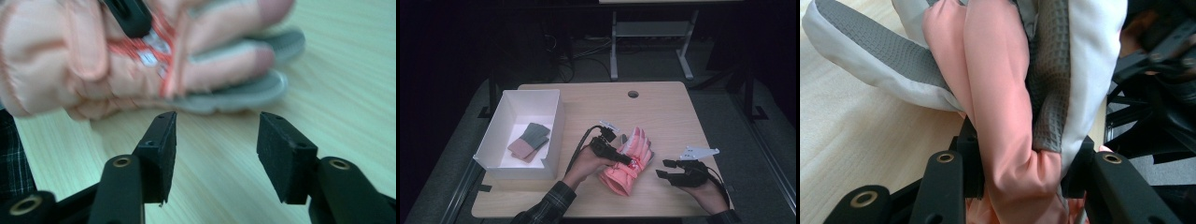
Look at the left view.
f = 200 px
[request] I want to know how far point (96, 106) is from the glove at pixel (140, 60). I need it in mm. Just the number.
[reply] 65
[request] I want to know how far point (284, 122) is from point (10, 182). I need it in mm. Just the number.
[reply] 331
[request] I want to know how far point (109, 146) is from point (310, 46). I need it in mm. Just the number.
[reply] 231
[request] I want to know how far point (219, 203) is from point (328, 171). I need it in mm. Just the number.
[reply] 98
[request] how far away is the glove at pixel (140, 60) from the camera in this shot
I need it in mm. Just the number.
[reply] 149
